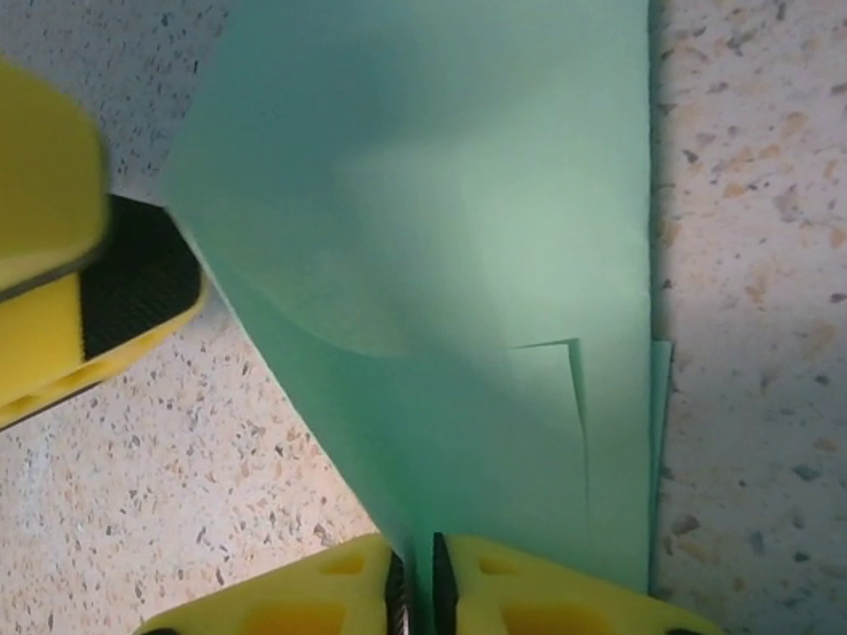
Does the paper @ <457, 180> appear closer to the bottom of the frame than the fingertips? no
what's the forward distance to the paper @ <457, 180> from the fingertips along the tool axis 40 mm
